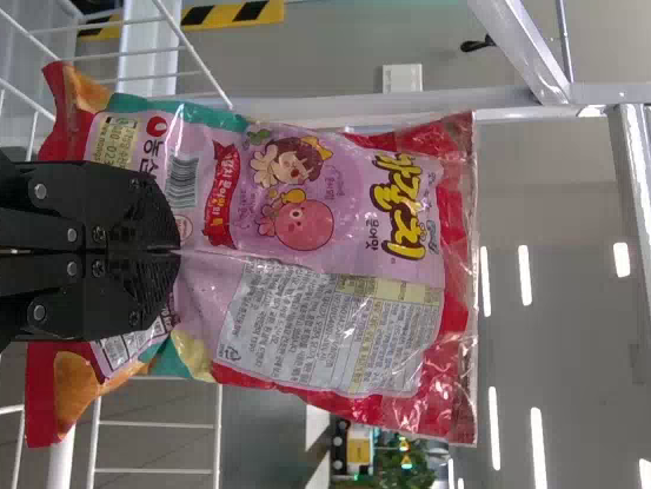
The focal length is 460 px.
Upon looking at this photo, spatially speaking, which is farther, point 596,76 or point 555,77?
point 596,76

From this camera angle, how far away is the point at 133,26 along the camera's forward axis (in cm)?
118.9

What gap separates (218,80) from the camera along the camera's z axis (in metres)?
1.519

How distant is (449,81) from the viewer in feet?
4.502

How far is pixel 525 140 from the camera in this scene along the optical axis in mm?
1298

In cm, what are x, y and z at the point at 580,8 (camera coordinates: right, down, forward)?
(76.2, -70.3, 135.9)

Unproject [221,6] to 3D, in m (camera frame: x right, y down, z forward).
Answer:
(-0.348, -0.801, 1.563)

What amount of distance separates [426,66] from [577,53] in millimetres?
433

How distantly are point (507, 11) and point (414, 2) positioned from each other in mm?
1424

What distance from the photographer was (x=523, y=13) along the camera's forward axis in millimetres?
215

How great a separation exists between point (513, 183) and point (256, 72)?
2.847 feet

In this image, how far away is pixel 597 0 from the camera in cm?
135.4

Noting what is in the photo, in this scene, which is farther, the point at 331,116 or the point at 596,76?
the point at 596,76

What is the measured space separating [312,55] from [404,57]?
0.289 m

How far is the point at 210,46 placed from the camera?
60.84 inches

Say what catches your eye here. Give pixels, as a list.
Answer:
- snack bag (325, 184)

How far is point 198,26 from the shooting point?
1.552m

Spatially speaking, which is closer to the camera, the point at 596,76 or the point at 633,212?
the point at 633,212
